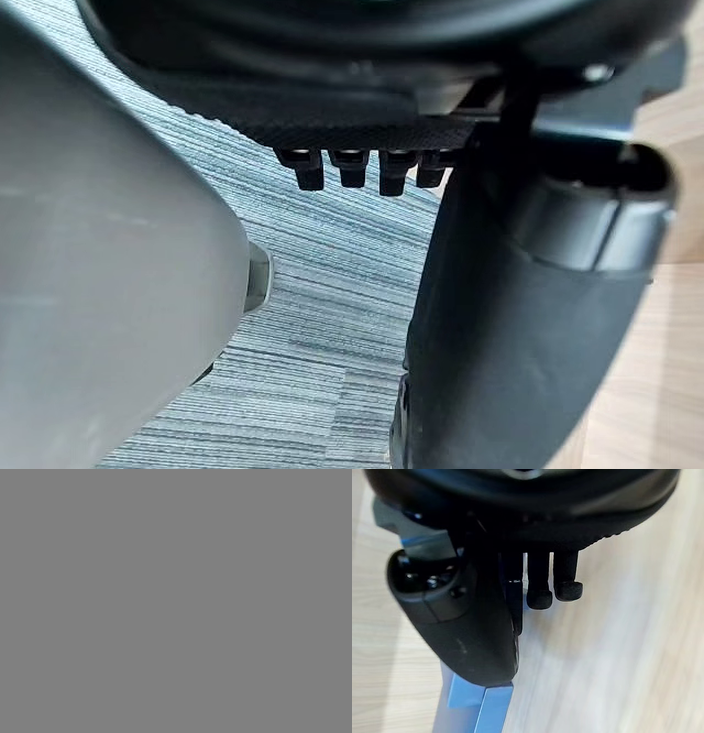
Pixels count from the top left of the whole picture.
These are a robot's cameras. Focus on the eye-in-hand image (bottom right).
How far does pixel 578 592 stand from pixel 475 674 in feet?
0.312

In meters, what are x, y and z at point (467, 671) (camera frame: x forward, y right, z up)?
(0.082, -0.032, -0.034)

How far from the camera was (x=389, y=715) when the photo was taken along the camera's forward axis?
1.186ft

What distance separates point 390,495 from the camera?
0.042 meters

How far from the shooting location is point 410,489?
4.0 cm

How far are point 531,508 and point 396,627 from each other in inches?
15.89

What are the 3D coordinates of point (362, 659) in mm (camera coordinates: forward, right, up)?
(315, -327, -111)

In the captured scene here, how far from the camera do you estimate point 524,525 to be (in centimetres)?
5.3

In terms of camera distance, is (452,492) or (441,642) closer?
(452,492)

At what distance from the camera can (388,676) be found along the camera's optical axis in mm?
347

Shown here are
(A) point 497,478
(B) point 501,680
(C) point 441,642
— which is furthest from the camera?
(B) point 501,680

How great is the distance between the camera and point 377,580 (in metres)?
0.302

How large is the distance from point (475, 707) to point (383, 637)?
26.8cm

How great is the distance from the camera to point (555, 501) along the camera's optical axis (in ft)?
0.145

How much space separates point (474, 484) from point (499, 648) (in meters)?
0.064

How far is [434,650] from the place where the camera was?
0.066m

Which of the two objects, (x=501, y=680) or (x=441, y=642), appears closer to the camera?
(x=441, y=642)
